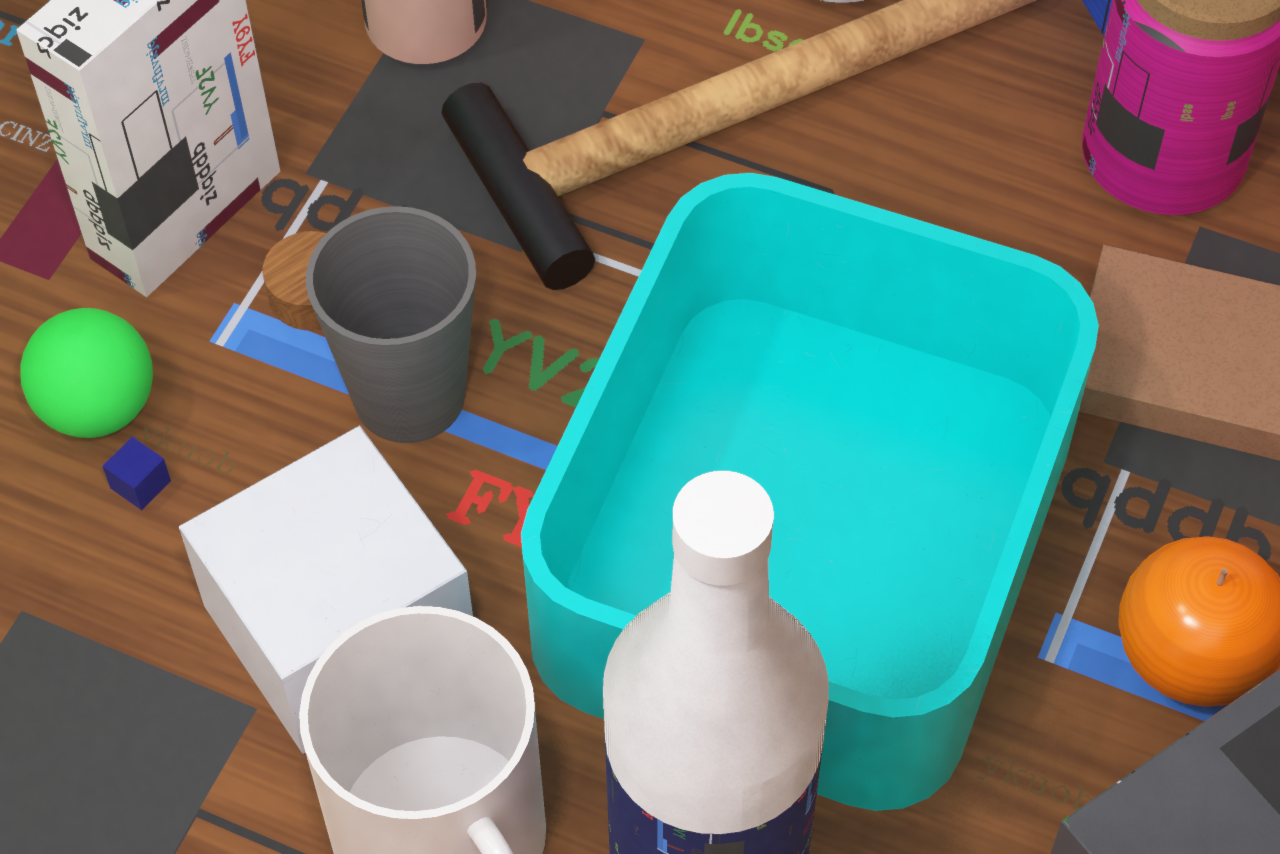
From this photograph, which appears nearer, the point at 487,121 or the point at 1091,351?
the point at 1091,351

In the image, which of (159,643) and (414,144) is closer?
(159,643)

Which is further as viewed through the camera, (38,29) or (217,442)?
(217,442)

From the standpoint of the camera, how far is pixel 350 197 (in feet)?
3.932

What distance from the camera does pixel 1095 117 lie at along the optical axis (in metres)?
1.171

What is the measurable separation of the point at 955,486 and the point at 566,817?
22.7 centimetres

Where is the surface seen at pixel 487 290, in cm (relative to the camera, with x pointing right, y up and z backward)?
(-7.0, 6.3, -116.9)

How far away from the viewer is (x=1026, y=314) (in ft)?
3.587

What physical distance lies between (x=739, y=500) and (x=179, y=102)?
44.5 cm

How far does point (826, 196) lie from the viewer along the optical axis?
108.8 centimetres

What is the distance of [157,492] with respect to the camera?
1111 mm

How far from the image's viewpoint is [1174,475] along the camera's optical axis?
3.655 ft

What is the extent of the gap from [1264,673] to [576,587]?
286 millimetres

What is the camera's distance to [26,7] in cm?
126.3

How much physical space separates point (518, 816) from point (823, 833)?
140 mm

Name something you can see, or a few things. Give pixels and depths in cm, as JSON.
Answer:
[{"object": "bottle", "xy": [715, 694], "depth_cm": 81.1}, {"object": "ball", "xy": [86, 372], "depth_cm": 108.5}]

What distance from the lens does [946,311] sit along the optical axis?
1114 millimetres

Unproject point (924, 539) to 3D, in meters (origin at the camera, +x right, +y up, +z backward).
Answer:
(0.122, -0.048, -1.094)
